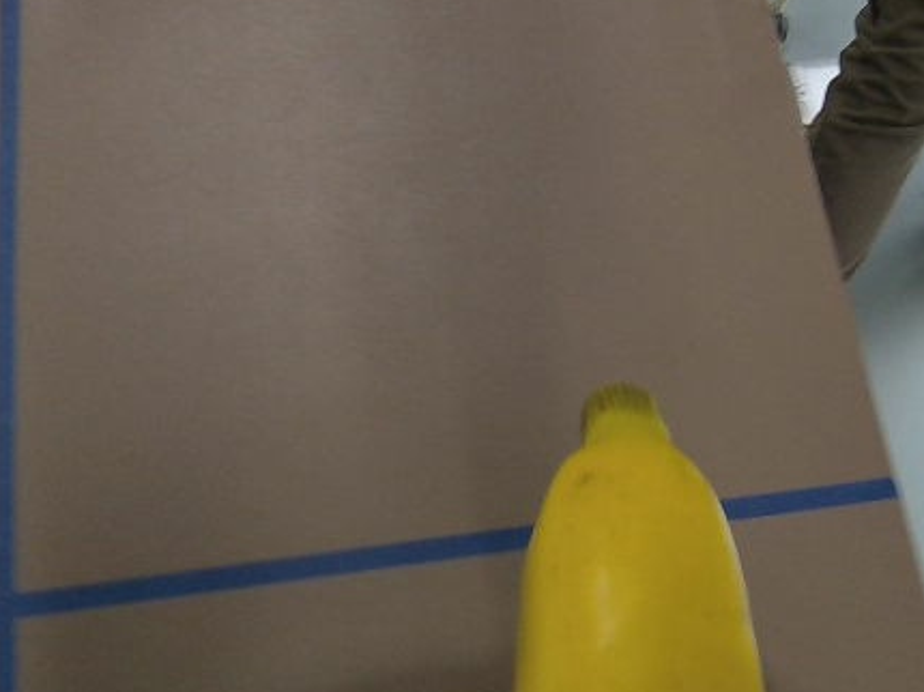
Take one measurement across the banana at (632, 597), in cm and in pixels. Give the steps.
True size ≈ 3.2 cm
Edges: (523, 597), (744, 597)
Size in pixels = 744 − 523 = 221 px
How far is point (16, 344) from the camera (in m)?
0.447
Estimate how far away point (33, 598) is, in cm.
41.4
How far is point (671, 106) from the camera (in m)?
0.521
